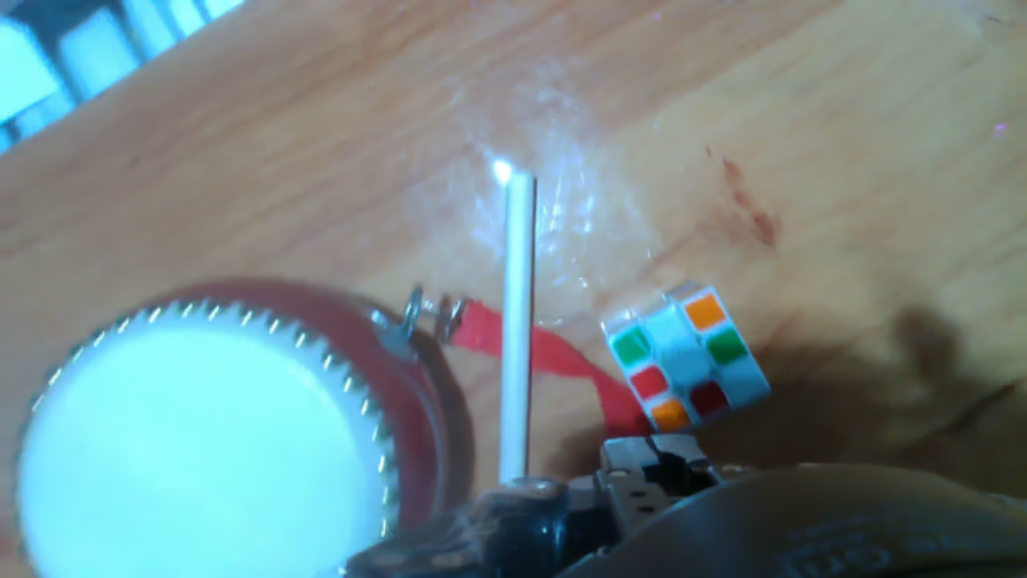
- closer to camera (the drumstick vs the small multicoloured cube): The small multicoloured cube
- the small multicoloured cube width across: 0.05 m
